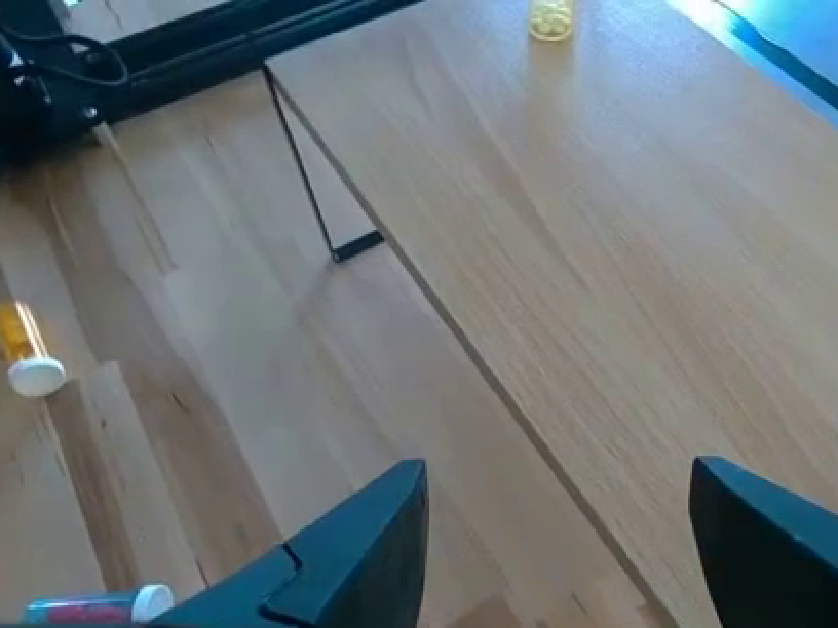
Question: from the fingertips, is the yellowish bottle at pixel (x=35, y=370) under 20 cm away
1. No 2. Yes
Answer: 1

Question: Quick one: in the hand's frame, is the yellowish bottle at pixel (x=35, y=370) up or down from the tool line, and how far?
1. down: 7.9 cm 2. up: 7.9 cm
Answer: 1

